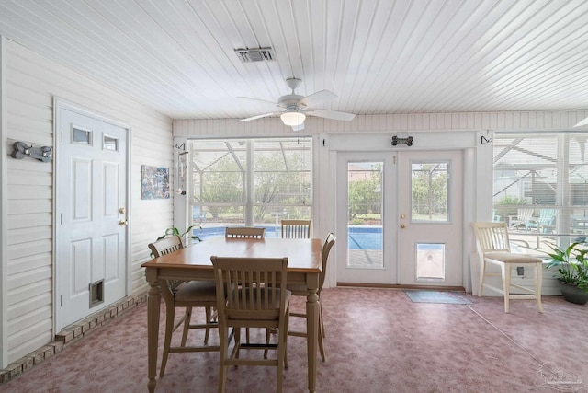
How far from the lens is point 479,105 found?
3.71 m

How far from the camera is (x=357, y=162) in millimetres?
4273

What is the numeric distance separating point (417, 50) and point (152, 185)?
3.53 metres

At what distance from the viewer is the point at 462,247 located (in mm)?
4102

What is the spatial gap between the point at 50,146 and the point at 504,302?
510cm

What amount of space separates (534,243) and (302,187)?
3.37 metres

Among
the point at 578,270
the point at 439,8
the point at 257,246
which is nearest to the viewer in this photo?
the point at 439,8

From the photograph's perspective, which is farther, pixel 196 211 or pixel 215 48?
pixel 196 211

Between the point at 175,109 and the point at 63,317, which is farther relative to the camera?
the point at 175,109

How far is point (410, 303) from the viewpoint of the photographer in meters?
3.59

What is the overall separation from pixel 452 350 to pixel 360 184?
237 centimetres

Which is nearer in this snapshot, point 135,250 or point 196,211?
point 135,250

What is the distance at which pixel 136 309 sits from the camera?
11.3ft

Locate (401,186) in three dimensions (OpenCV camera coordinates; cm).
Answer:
(159, -15, 417)

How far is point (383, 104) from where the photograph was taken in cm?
371

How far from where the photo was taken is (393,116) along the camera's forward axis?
4.13m

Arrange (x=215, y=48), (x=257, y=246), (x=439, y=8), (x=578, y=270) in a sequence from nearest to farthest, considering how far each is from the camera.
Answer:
(x=439, y=8) < (x=215, y=48) < (x=257, y=246) < (x=578, y=270)

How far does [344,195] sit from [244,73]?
7.51ft

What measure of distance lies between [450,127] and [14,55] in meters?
4.77

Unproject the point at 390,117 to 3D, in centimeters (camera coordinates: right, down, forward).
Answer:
(141, -115, 413)

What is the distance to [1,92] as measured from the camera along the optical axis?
210 centimetres

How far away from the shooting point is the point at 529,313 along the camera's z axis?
3291 millimetres

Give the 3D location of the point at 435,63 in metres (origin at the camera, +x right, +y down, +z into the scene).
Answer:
(1.27, -1.19, 2.54)
